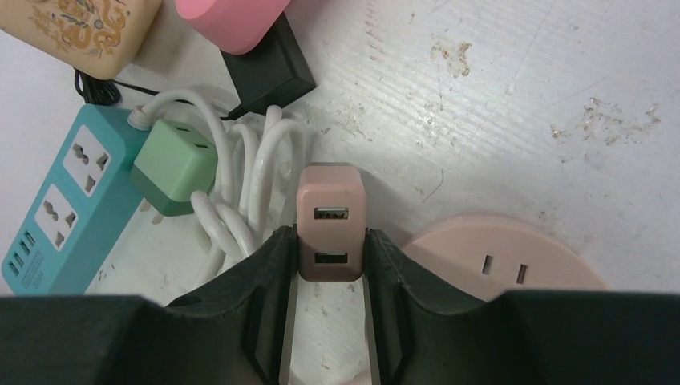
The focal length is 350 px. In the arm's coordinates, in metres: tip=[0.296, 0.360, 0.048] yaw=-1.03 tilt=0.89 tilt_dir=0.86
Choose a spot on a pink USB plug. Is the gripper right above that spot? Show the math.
Pink USB plug: at (234, 22)
Going straight down, the gripper lands at: (330, 234)
Error right in the image ≈ -0.040 m
Error up in the image ≈ 0.091 m
Image right, in the arm's axes = (cos(yaw), sin(yaw)) = (cos(-1.03), sin(-1.03)) = (0.515, -0.857)
Image up, in the arm's axes = (-sin(yaw), cos(yaw)) = (0.857, 0.515)
Move = error right × image right + error up × image up = -0.040 × (0.515, -0.857) + 0.091 × (0.857, 0.515) = (0.057, 0.081) m
New position = tip + move = (0.296, 0.360) + (0.057, 0.081) = (0.353, 0.441) m
Distance to move = √(0.057² + 0.081²) = 0.099 m
Lined up (within 0.02 m)? 0.099 ≥ 0.02, so no
